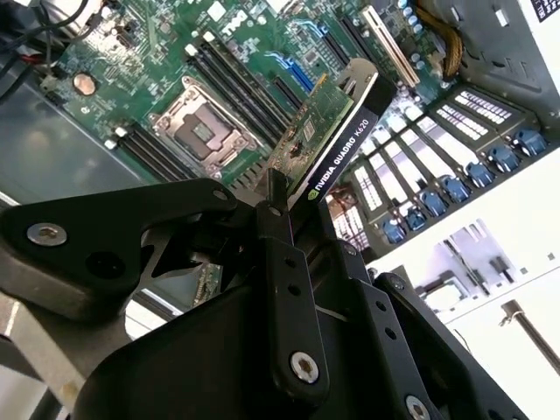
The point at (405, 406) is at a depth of 6.3 cm.
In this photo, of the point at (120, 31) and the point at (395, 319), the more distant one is the point at (120, 31).
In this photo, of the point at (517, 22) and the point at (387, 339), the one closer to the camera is the point at (387, 339).
